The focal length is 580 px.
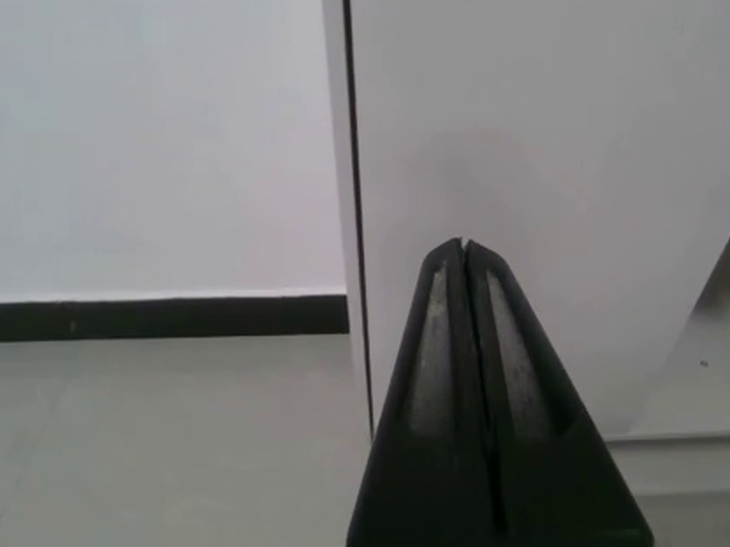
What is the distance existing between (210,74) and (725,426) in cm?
62.8

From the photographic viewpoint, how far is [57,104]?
24.50 inches

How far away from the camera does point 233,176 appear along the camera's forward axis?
67.6 cm

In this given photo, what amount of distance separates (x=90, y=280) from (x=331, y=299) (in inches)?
12.32

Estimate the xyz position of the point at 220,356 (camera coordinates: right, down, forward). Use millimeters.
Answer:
(-198, 115, 818)

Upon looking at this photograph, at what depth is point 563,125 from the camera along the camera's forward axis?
12.13 inches

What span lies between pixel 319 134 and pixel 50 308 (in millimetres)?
455

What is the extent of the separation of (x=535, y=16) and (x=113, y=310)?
2.313ft

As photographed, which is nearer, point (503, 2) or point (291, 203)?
point (503, 2)

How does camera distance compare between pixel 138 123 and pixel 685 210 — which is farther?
pixel 138 123

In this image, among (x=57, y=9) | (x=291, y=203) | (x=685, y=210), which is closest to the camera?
(x=685, y=210)

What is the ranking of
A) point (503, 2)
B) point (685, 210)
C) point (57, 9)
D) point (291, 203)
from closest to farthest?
point (503, 2) → point (685, 210) → point (57, 9) → point (291, 203)

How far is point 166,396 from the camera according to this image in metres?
0.777

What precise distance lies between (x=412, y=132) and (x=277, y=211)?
42.0 cm

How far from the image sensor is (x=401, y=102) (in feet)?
0.973

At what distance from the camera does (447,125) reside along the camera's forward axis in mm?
306

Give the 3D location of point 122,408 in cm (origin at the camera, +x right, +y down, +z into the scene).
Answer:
(-31.1, 17.5, 76.9)

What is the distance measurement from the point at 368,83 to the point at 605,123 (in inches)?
5.21

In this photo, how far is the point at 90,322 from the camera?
823 mm

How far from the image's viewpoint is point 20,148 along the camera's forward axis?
0.659m

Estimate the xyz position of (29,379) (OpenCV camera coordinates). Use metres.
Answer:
(-0.448, 0.142, 0.811)

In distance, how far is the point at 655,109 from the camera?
30.2 centimetres

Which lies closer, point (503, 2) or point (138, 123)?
point (503, 2)
